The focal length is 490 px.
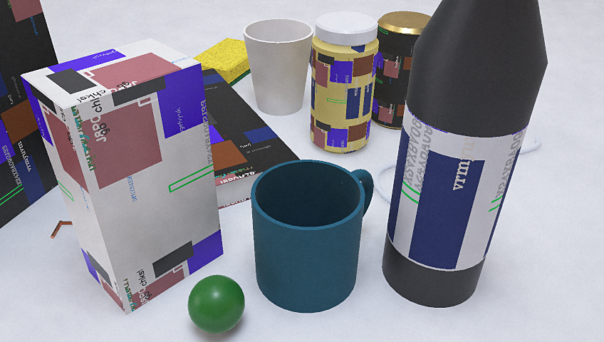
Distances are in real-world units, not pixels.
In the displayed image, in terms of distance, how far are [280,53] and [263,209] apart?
233 mm

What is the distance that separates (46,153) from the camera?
1.521 feet

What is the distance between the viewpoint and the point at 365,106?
0.506 metres

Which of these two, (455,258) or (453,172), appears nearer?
(453,172)

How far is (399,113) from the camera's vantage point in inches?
22.15

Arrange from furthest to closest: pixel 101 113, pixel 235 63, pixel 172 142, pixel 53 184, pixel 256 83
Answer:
pixel 235 63
pixel 256 83
pixel 53 184
pixel 172 142
pixel 101 113

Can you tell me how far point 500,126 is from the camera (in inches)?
10.89

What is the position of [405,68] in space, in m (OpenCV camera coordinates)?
(0.112, -0.111, 0.530)

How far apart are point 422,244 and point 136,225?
0.640 feet

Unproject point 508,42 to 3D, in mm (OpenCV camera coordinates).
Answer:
(108, -67, 255)

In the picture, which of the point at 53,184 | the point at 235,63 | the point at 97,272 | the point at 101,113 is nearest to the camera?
the point at 101,113

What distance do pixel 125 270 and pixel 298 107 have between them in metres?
0.332

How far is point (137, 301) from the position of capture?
36.0 cm

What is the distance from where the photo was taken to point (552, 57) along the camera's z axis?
0.764m

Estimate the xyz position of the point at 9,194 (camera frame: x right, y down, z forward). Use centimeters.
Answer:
(-26.0, 2.1, 43.4)

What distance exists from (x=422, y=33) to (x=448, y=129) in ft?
0.195

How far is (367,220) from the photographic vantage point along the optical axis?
1.467 ft

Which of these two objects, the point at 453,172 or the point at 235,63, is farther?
the point at 235,63

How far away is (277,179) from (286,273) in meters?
0.075

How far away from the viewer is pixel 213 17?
2.968 ft

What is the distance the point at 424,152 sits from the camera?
0.991 feet

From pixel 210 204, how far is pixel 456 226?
0.180 meters

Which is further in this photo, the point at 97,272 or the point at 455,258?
the point at 97,272
